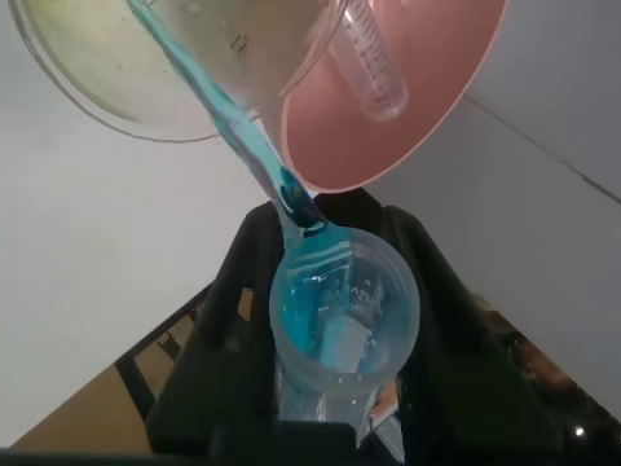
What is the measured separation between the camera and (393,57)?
0.860 ft

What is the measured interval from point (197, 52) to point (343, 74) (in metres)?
0.090

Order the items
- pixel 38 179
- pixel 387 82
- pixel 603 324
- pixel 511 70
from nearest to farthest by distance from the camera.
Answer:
pixel 38 179 < pixel 387 82 < pixel 511 70 < pixel 603 324

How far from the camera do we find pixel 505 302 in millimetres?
565

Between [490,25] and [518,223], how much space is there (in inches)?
11.55

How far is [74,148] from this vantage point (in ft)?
0.670

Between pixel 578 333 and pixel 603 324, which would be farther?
pixel 578 333

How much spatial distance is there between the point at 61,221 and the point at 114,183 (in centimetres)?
3.6

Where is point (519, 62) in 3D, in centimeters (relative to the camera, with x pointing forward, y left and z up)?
(33.1, -16.2, 13.2)

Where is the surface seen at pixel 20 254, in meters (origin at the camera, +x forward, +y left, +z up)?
(0.225, 0.161, -0.012)

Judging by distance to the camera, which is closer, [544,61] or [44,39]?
[44,39]

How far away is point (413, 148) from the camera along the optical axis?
10.75 inches

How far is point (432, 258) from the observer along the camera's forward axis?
9.7 centimetres

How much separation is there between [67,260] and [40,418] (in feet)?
0.644

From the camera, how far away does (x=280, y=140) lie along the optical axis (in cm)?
18.4

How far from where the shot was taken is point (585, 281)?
0.438 metres

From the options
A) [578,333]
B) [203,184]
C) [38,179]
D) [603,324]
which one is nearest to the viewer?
[38,179]

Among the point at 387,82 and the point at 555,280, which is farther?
the point at 555,280

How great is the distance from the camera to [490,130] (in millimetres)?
415

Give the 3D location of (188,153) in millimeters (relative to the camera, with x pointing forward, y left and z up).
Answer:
(255, 75, 49)

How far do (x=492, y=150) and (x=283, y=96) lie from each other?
0.329 meters

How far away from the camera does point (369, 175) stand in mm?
264

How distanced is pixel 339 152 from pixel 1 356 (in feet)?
0.856
